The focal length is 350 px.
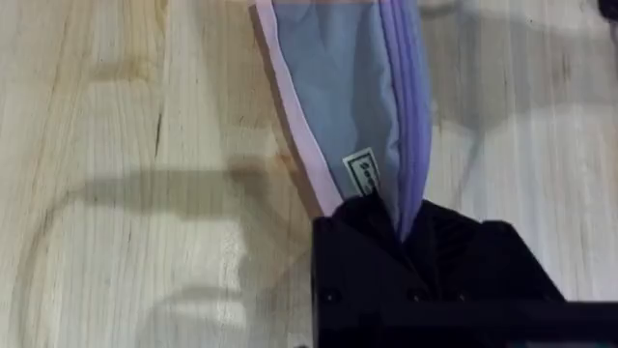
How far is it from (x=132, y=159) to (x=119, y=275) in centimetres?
7.5

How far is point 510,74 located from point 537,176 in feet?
0.292

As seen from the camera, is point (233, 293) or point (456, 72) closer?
point (233, 293)

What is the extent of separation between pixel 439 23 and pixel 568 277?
0.766 ft

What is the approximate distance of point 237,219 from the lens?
239 mm

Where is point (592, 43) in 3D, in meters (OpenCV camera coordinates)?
(0.264, -0.123, 0.324)

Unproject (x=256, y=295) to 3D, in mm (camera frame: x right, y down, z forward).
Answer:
(-33, 79, 235)

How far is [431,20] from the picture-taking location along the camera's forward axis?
0.959ft

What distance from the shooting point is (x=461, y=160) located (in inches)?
11.05

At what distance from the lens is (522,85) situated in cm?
30.2

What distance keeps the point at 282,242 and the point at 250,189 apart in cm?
4.2

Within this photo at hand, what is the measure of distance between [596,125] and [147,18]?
1.249 feet

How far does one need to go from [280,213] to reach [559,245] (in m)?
0.232

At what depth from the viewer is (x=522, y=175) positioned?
0.290 m

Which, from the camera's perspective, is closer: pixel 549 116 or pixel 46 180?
pixel 46 180

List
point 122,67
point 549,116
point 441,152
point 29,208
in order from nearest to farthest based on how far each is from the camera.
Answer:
point 29,208
point 122,67
point 441,152
point 549,116

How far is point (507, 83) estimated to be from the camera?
0.982ft

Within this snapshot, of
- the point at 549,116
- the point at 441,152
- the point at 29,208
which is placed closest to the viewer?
the point at 29,208

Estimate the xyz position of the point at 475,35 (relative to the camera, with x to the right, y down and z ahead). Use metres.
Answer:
(0.144, -0.121, 0.299)

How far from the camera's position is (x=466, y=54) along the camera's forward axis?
0.968 ft

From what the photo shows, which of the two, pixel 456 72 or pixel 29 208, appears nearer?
pixel 29 208

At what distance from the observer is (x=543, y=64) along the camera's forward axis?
1.017 ft

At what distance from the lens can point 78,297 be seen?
0.214 meters
